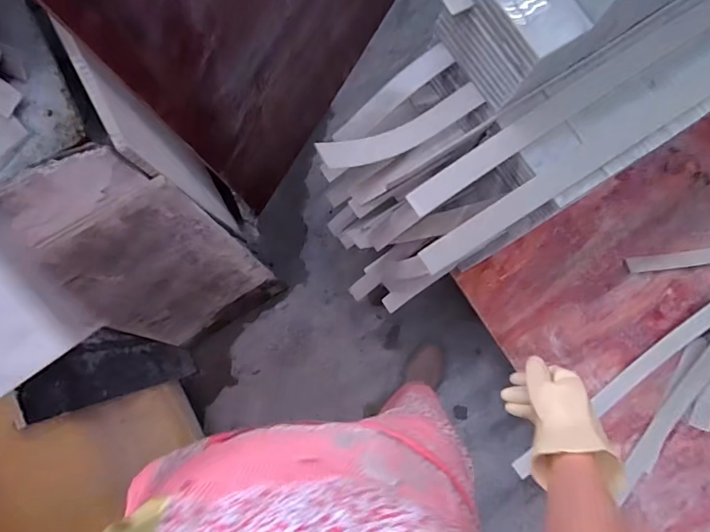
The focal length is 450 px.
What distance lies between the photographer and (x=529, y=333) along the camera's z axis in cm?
100.8

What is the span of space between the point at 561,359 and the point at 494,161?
0.58 metres

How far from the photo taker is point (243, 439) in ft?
1.36

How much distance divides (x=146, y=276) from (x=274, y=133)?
446 millimetres

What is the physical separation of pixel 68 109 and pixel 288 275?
0.71 meters

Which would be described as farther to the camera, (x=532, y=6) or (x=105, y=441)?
(x=105, y=441)

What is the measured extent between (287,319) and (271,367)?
12.8cm

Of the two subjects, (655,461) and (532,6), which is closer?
(532,6)

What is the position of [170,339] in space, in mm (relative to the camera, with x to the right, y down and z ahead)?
(-417, 166, 1017)

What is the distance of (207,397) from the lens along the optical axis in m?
1.14

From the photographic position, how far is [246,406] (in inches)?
44.71

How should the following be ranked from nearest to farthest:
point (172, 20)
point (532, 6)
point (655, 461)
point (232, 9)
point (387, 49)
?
point (532, 6) < point (172, 20) < point (232, 9) < point (655, 461) < point (387, 49)

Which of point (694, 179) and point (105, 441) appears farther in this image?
point (694, 179)

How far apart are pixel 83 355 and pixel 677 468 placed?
1.24 metres

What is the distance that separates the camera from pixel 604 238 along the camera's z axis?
1.03 meters

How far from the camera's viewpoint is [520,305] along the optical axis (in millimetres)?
1011

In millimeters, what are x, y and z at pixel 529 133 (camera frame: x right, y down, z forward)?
(243, -184, 626)

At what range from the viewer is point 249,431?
0.43m

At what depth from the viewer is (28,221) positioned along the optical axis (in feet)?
1.80

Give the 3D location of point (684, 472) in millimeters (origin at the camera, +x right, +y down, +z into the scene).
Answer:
(734, 461, 1003)

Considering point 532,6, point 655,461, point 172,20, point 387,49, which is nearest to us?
point 532,6

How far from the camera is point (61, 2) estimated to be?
0.47m

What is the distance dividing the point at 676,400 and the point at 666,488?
0.20 m
